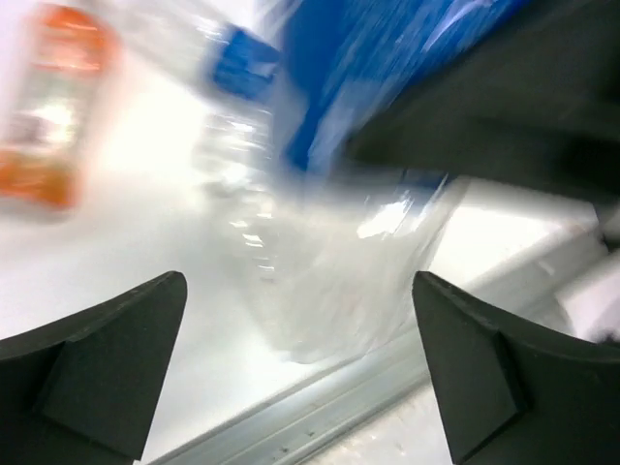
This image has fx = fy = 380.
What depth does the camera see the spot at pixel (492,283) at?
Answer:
531 mm or so.
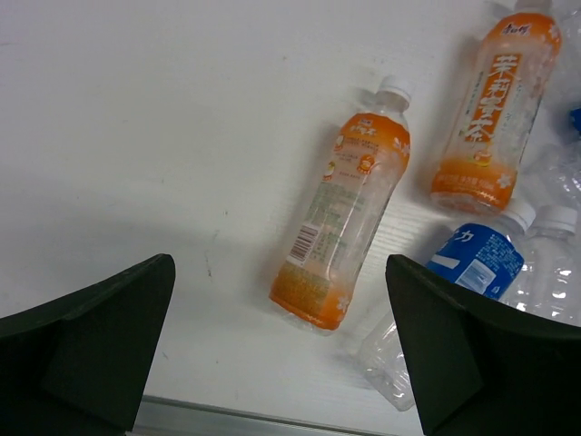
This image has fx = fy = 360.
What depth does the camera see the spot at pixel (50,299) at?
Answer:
297 mm or so.
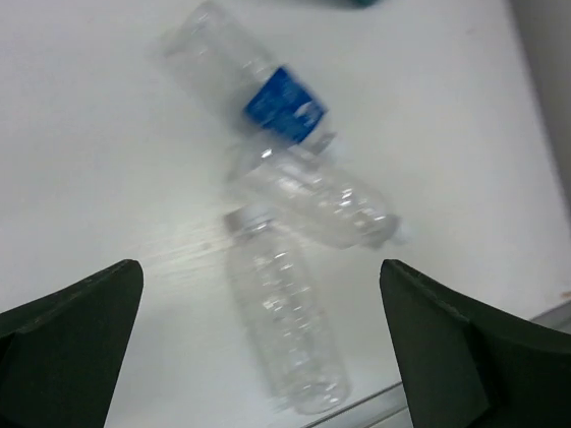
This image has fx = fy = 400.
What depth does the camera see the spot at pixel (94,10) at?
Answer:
399 mm or so.
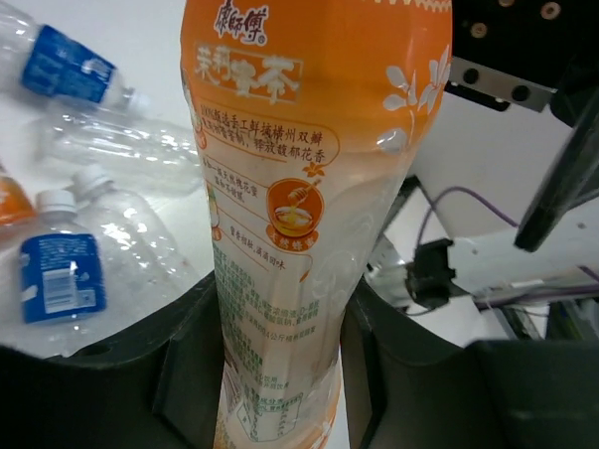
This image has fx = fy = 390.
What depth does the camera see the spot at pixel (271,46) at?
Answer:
65 mm or so.
